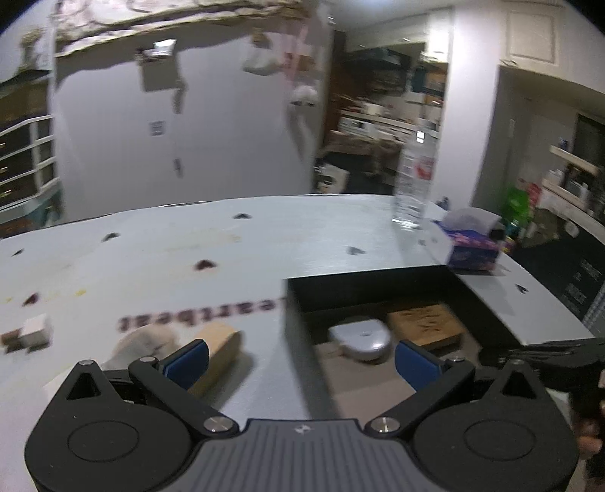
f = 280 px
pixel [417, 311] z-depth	296 millimetres
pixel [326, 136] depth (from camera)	1110 millimetres
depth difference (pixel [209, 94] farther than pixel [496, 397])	792 millimetres
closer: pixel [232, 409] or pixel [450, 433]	Pixel [450, 433]
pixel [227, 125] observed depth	950 millimetres
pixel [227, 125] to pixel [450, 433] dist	1136 millimetres
